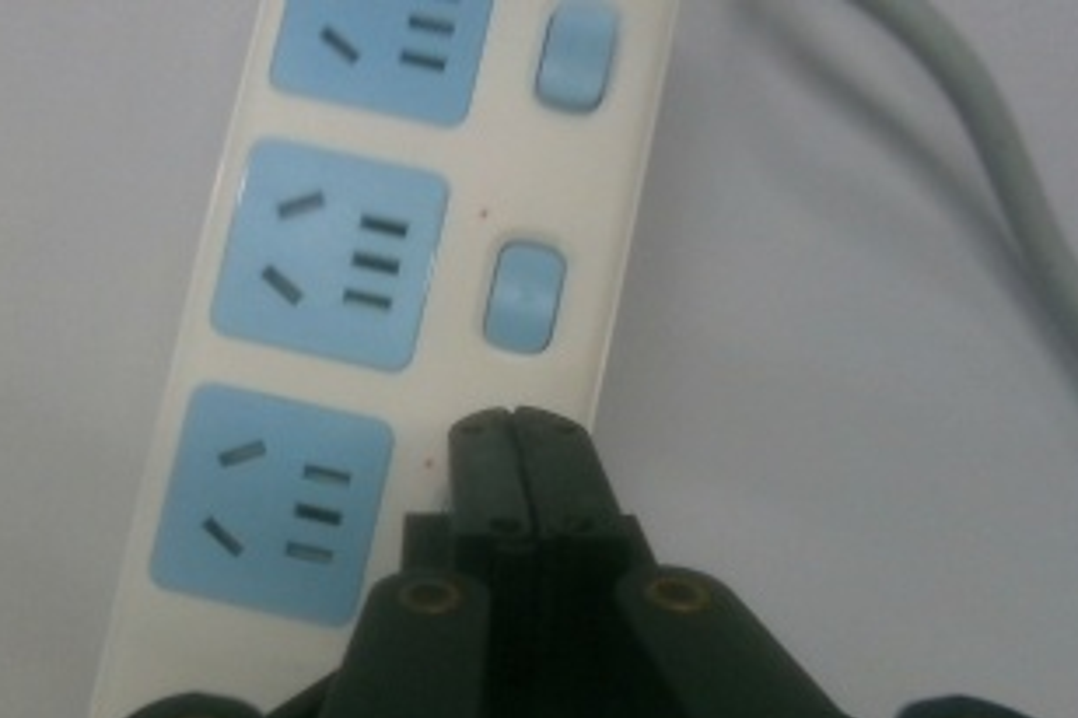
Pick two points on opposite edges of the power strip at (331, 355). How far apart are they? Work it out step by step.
Actual span: about 6.9 cm
Edge pixels: (185, 320), (589, 419)
Span in the image = sqrt((589 - 185)^2 + (419 - 320)^2) = 416 px
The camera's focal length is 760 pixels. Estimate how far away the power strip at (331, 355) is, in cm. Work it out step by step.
Distance from the camera = focal length * actual span / span in the image = 760 * 6.9 / 416 = 12.6 cm
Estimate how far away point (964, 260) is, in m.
0.158
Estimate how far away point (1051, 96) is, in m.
0.161
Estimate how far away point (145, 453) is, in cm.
15.3
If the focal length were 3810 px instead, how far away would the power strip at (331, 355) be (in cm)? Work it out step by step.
Distance from the camera = focal length * actual span / span in the image = 3810 * 6.9 / 416 = 63.2 cm
